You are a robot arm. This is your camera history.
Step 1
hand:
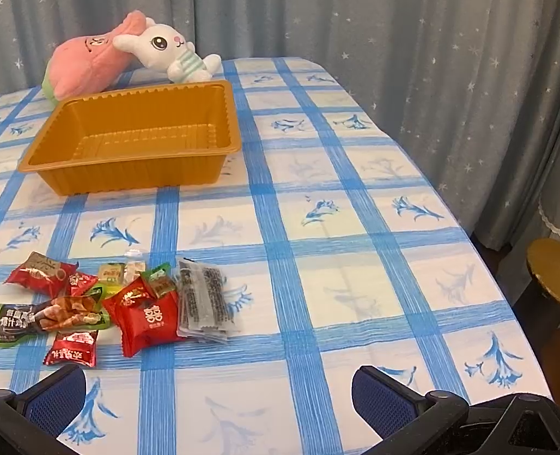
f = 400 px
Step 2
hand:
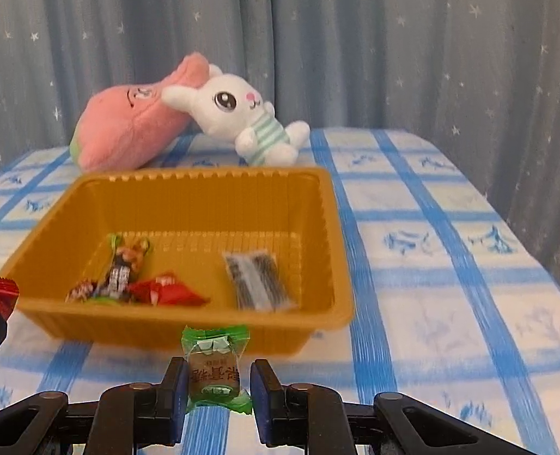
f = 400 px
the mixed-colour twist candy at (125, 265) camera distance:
34cm
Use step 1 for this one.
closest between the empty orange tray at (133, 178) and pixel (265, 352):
Pixel (265, 352)
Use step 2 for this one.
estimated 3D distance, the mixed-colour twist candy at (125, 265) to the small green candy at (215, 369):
24cm
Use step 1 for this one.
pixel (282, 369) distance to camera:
31cm
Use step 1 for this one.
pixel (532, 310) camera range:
100cm
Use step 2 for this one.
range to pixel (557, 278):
98cm
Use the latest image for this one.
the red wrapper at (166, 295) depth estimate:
31cm
